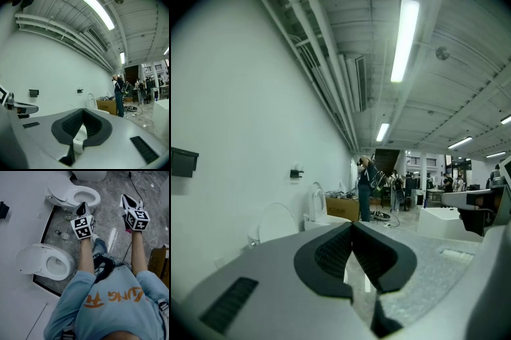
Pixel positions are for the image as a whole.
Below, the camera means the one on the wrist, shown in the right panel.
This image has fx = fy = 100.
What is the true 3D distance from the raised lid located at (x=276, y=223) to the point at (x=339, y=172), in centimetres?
Roughly 280.5 centimetres
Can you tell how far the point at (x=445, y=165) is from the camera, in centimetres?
Roughly 321.8 centimetres
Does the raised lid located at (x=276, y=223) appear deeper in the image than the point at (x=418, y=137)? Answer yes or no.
No
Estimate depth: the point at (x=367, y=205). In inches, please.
Roughly 75.2 inches
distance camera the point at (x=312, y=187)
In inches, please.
Roughly 55.4 inches
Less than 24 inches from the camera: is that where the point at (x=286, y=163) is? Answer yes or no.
No
